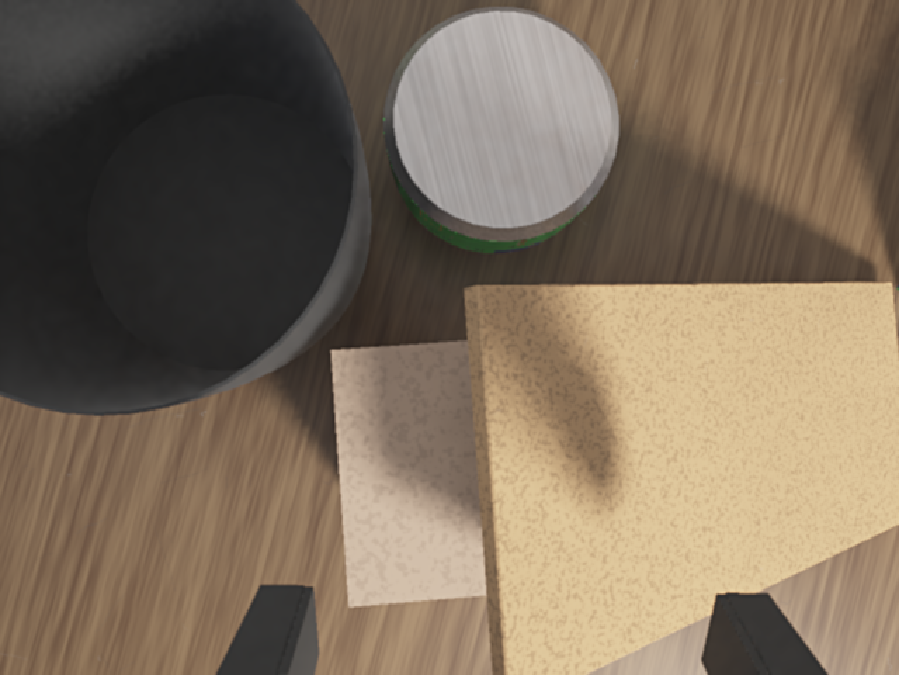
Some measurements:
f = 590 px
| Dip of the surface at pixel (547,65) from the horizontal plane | 0 degrees |
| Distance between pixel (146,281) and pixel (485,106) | 15 cm |
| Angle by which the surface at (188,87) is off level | 81 degrees |
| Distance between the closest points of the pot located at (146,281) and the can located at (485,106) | 1 cm |
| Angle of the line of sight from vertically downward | 2 degrees |
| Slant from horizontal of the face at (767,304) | 30 degrees |
